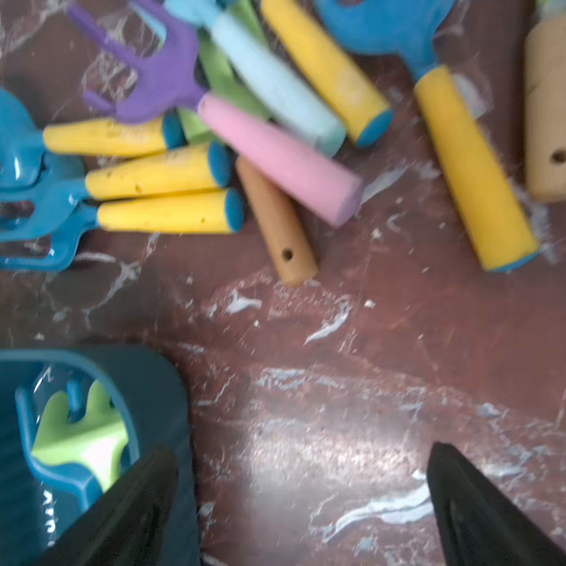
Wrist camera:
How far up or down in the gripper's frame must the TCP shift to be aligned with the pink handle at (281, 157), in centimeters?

The gripper should go 6.6 cm up.

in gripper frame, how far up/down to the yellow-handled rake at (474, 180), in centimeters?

It's 5.7 cm up.

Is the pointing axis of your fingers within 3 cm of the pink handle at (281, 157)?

Nope.

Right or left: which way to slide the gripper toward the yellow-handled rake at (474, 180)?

right

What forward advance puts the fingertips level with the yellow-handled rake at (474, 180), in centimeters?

Roughly 10.3 cm.

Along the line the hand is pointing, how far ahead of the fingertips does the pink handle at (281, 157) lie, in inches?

About 4.4 in, forward only.

